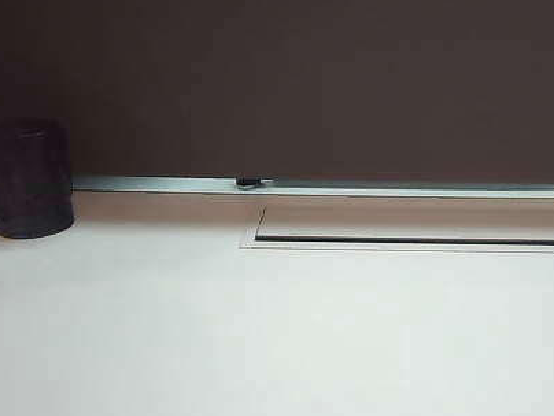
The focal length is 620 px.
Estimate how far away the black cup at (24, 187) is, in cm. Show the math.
Physical size ≈ 11.2 cm
Endpoints: (17, 121), (30, 238)
Size in the image = √((30 - 17)² + (238 - 121)²) = 118 px
Distance = focal length × physical size / size in the image = 620 × 11.2 / 118 = 58.8 cm
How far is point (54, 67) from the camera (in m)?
0.660
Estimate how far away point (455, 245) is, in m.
0.600
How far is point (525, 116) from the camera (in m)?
0.671
